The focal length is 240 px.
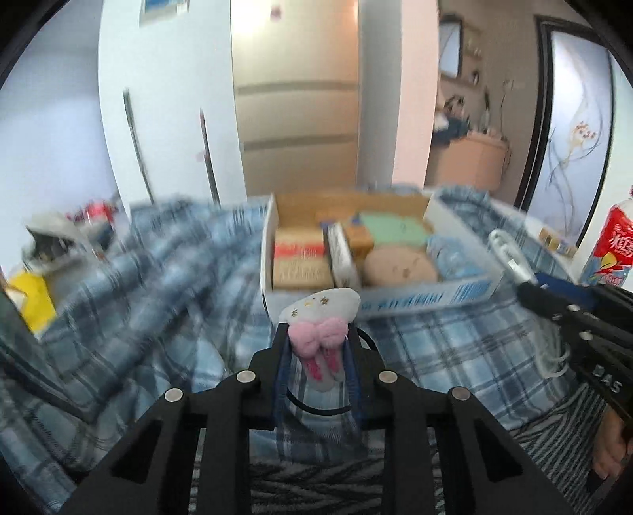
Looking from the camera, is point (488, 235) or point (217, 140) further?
point (217, 140)

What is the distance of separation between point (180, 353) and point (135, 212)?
28.1 cm

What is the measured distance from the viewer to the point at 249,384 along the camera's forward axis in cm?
7.1

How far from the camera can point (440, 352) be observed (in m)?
0.18

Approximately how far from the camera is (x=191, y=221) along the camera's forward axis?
1.088ft

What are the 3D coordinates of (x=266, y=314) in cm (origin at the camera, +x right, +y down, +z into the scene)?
(-4.6, 4.3, 21.7)

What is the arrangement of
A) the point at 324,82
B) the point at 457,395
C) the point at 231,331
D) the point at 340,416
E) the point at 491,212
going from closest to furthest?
the point at 457,395
the point at 340,416
the point at 231,331
the point at 491,212
the point at 324,82

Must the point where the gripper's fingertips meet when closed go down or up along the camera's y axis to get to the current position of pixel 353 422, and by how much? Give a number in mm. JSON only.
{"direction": "down", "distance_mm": 66}

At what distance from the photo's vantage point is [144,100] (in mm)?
913

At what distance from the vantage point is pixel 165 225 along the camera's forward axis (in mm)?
300

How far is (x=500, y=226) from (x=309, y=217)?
29.8 cm

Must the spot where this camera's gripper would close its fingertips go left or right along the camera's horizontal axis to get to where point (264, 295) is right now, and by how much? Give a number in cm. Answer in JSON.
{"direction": "left", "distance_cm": 4.0}

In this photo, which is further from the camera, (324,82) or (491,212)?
(324,82)

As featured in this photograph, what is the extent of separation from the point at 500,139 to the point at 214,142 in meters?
2.00

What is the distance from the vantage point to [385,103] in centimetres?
107.9

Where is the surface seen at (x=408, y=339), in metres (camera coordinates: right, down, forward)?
(0.080, 0.063, 0.196)

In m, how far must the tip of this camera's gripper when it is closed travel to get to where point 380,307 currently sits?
0.09

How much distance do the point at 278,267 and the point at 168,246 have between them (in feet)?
0.51

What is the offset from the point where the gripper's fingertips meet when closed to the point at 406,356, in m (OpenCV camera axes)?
(0.075, 0.039, 0.052)

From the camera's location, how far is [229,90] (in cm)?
106.9

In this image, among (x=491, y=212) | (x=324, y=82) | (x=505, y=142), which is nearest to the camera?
(x=491, y=212)

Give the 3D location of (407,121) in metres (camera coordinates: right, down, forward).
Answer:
(0.471, -0.756, 1.035)

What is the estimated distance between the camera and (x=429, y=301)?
0.684 feet

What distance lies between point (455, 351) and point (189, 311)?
0.783ft

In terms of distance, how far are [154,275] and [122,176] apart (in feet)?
5.16

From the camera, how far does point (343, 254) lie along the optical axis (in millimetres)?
206

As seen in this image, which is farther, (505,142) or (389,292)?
(505,142)
